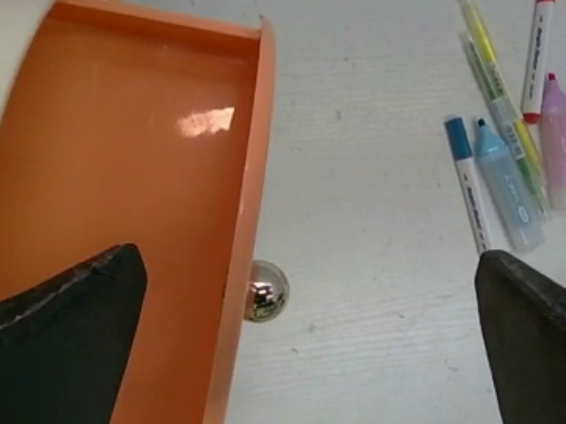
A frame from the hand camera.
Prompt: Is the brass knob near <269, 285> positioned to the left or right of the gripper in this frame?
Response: For the brass knob near <269, 285>, it's left.

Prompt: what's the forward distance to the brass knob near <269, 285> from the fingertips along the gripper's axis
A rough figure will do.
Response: About 3 centimeters, forward only.

